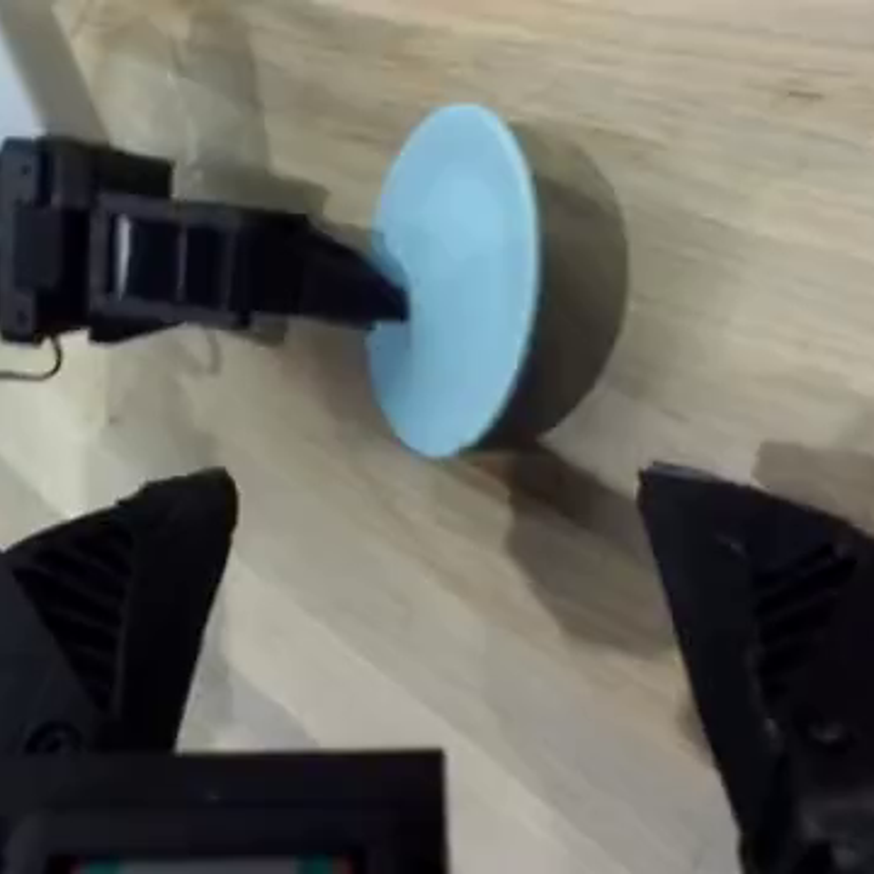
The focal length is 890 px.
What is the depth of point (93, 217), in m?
0.28
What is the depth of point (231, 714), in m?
0.40
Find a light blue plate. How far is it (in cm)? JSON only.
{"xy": [455, 229], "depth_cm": 29.8}
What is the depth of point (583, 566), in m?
0.30
